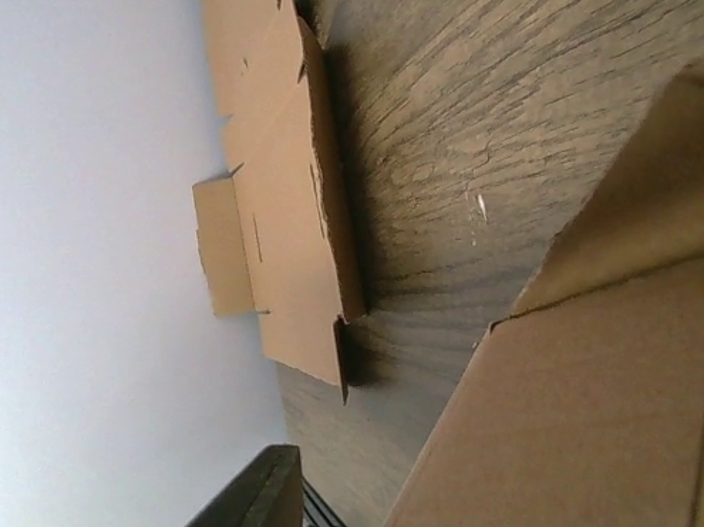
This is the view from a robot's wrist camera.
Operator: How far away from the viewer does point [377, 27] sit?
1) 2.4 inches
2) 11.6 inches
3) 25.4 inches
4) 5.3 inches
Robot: 2) 11.6 inches
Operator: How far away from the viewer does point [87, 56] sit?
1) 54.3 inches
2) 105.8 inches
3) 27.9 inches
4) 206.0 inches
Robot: 3) 27.9 inches
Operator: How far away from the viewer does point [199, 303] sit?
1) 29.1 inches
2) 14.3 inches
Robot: 1) 29.1 inches
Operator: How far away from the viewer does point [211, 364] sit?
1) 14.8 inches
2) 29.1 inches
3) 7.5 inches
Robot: 2) 29.1 inches
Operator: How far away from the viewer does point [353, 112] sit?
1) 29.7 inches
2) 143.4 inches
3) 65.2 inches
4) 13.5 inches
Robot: 4) 13.5 inches
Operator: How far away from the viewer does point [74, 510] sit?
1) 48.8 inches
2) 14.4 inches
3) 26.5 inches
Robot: 3) 26.5 inches
